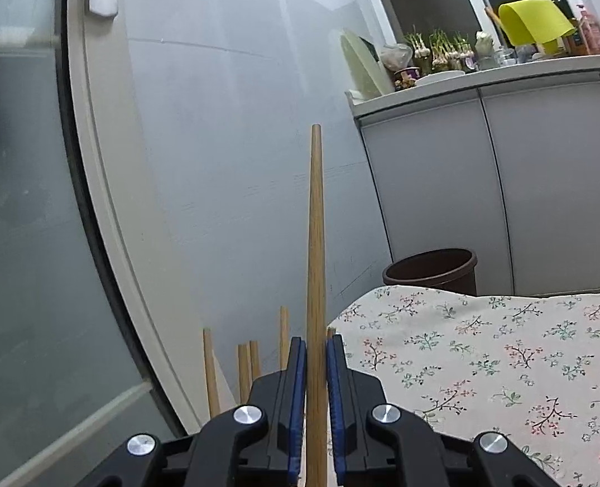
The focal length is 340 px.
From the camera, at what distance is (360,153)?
1.05 m

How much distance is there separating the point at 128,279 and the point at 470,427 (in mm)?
362

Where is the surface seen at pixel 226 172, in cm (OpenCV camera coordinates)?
(-13.0, -12.5, 59.0)

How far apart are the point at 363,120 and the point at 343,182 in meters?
0.27

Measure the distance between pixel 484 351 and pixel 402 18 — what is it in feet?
5.56

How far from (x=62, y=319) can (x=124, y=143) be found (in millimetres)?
176

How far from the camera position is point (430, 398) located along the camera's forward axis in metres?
0.34

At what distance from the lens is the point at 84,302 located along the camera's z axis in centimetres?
26.8

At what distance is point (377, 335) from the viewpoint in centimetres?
48.3

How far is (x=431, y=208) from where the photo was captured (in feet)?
3.31

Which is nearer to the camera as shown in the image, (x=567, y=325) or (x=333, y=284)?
(x=567, y=325)

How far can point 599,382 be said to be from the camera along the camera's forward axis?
240 millimetres

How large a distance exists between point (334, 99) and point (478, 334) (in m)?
0.79

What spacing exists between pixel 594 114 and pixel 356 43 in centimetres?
85.1

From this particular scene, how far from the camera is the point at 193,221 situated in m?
0.52

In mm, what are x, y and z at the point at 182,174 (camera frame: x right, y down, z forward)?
(-185, -110, 511)

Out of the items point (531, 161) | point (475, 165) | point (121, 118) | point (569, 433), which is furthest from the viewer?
point (475, 165)

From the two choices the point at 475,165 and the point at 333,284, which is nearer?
the point at 333,284

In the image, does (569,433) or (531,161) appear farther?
(531,161)

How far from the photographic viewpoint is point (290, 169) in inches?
29.35

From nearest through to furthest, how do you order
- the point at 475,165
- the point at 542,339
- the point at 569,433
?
1. the point at 569,433
2. the point at 542,339
3. the point at 475,165

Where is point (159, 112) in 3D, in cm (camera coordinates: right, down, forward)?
(-22.1, -20.6, 48.1)

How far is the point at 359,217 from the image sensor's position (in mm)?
989
